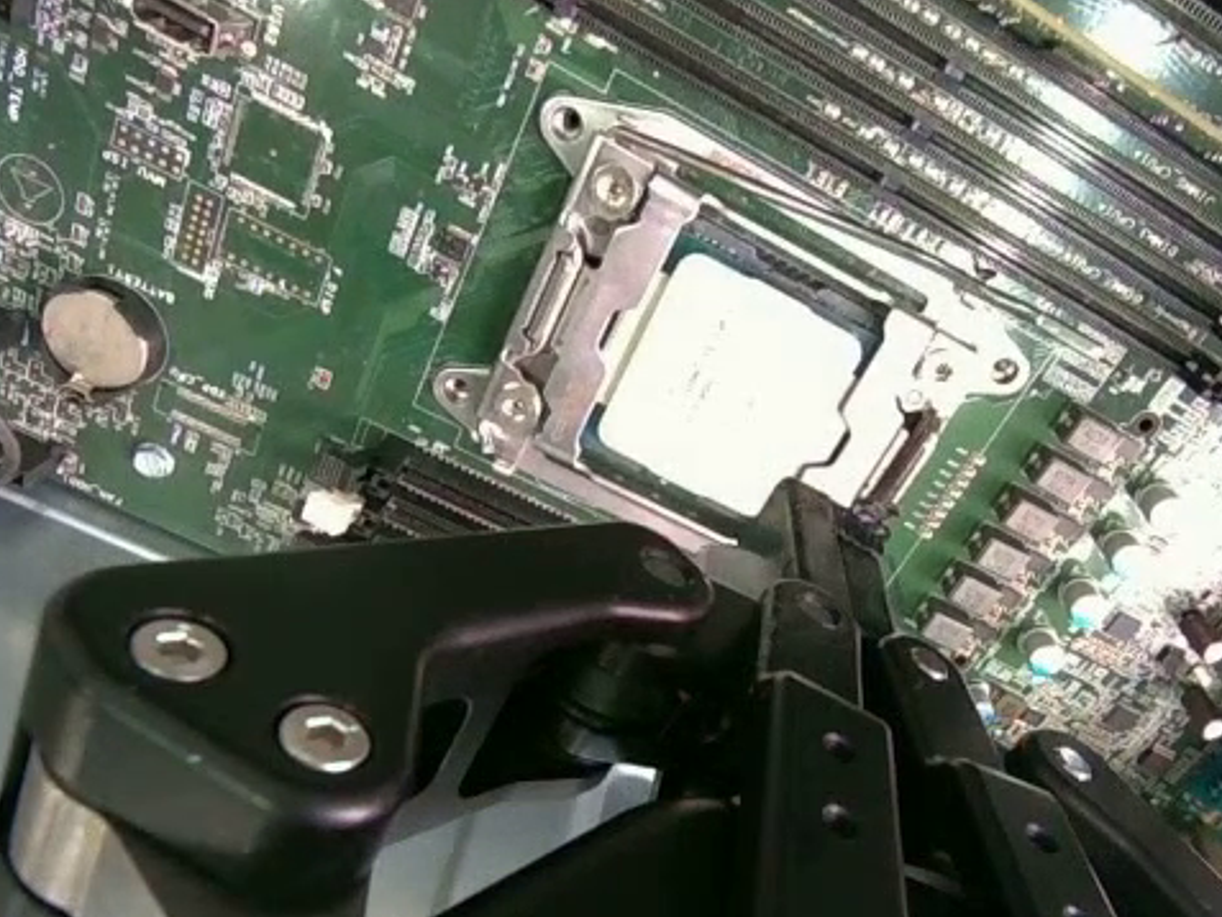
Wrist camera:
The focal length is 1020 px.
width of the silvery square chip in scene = 4 cm
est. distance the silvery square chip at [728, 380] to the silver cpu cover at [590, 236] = 4 cm
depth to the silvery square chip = 19 cm
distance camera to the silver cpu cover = 18 cm
